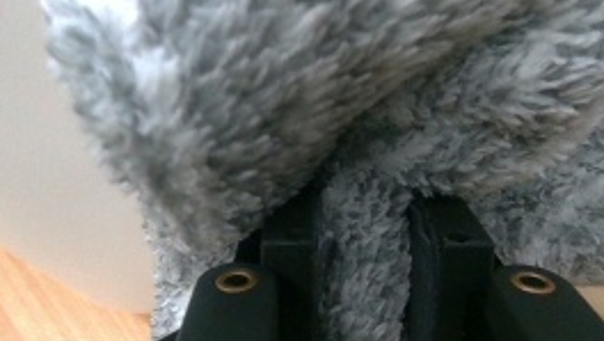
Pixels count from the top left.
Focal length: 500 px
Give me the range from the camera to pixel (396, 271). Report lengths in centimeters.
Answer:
8.3 centimeters from the camera.
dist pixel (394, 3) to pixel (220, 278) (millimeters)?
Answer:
roughly 45 millimeters
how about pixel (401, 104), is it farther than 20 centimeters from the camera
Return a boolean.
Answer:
false
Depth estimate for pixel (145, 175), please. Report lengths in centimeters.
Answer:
Depth: 7.3 centimeters.
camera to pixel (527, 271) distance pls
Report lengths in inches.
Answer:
The depth is 2.8 inches.
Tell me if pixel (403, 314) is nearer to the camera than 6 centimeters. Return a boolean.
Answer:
false
